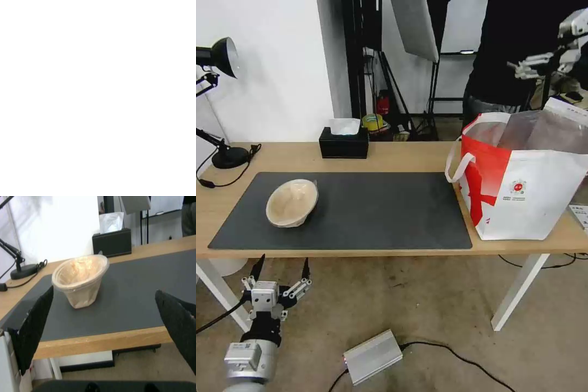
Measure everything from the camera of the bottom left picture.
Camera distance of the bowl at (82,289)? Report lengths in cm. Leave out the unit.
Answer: 29.4
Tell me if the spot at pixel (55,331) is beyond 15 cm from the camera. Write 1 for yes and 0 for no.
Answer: 1
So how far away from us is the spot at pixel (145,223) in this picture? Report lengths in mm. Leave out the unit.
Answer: 2496
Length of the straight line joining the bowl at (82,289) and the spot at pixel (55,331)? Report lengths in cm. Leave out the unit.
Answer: 9.1
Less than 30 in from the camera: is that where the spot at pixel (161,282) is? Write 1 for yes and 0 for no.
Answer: 1
